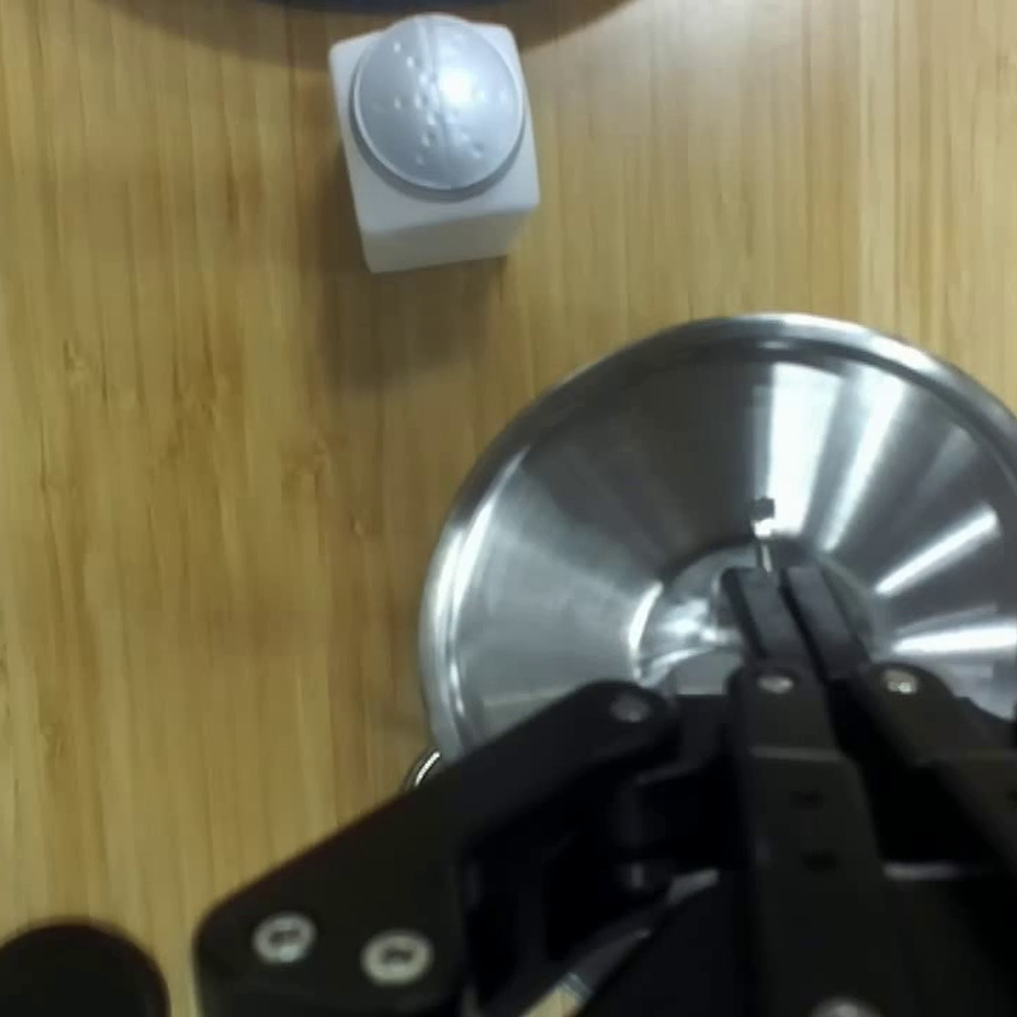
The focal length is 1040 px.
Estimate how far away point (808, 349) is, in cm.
17.3
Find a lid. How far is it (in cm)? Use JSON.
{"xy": [776, 425], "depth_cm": 17.4}
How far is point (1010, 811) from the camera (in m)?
0.095
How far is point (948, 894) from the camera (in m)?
0.094
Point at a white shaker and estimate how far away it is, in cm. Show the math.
Position in the image: (431, 96)
Edge pixels: (344, 154), (530, 124)
Size in the image = sqrt((530 - 344)^2 + (154 - 124)^2) = 188 px
Real size: about 3.4 cm
Depth = focal length * real size / size in the image = 1040 * 3.4 / 188 = 18.8 cm
